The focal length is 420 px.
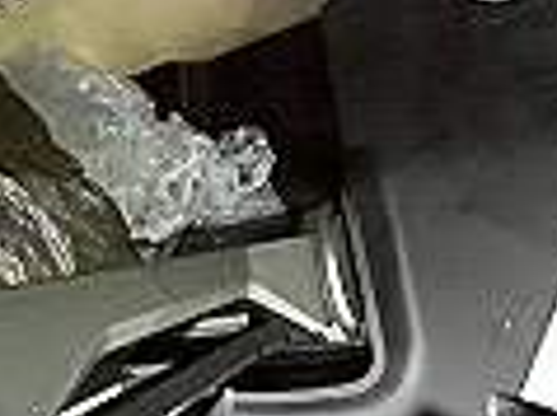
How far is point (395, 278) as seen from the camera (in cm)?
39.1

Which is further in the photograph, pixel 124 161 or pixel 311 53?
pixel 311 53

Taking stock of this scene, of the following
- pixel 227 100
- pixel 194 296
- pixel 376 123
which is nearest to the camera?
pixel 194 296

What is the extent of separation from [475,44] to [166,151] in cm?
30.0

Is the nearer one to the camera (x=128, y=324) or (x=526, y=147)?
(x=128, y=324)

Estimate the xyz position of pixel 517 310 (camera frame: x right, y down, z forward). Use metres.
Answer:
(0.207, 0.090, 0.351)

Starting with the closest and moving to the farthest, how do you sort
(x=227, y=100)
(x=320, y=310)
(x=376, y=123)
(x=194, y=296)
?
(x=194, y=296), (x=320, y=310), (x=376, y=123), (x=227, y=100)

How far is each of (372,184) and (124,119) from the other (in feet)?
0.77

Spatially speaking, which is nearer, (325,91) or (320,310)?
(320,310)

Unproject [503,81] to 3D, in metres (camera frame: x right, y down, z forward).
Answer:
(0.204, -0.115, 0.369)

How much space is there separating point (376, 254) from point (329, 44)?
22.8 cm

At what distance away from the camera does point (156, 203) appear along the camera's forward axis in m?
0.39

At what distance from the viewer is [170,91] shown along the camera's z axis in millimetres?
586

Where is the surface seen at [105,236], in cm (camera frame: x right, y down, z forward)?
(-13.4, 2.2, 33.8)

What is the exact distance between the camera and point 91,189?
0.34m

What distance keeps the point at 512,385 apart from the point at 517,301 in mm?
72

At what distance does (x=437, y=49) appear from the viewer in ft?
1.30

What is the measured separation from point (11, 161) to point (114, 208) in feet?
0.26

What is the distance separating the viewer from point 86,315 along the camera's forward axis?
171 millimetres

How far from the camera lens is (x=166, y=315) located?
202 mm

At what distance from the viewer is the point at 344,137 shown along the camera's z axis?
0.43 meters

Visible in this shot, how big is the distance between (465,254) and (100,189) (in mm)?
318

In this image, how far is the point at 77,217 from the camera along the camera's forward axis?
1.092 feet
